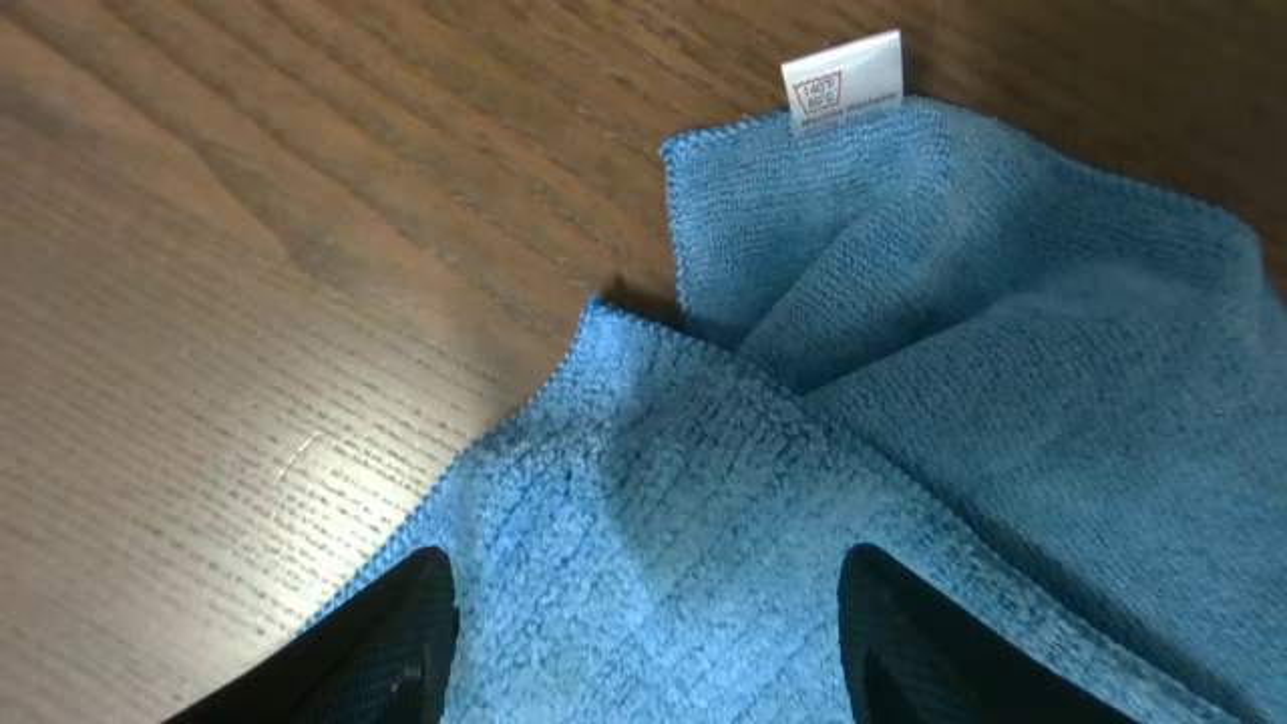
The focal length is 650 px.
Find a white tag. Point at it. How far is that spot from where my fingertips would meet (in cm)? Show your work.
Where the fingertips would meet: pixel (636, 599), depth ≈ 9.5 cm
White tag: pixel (847, 79), depth ≈ 14.5 cm
Forward = object depth - fingertip depth = 14.5 - 9.5 = 5.0 cm
Right of the fingertips ≈ 4.7 cm
Down from the fingertips ≈ -9.7 cm
Total distance = √(forward² + right² + down²) = √(5.0² + 4.7² + (-9.7)²) = 11.9 cm
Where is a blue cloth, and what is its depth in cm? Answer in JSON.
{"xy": [968, 389], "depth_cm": 13.3}
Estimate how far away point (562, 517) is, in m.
0.134
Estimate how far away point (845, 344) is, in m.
0.145
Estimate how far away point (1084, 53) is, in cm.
15.0
